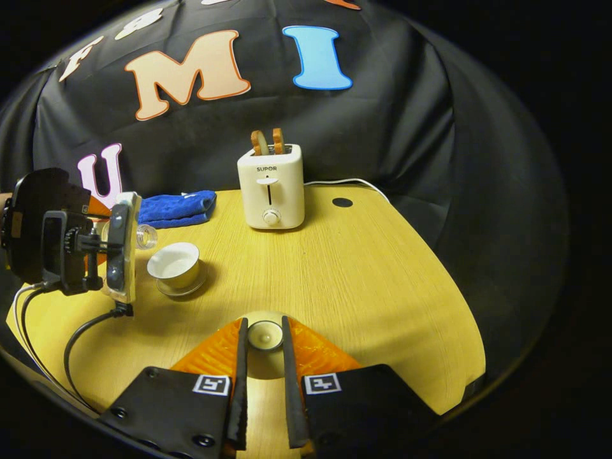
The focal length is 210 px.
Estimate the true distance between the yellow table seen at [367, 287] and point [194, 223]. Measure in inches.
16.6 inches
camera to the cream toaster distance pls
Measure in inches.
14.6 inches
Do you have the blue cloth in sight?
yes
what is distance of the small teacup lid to the camera
Measure in inches.
4.8 inches
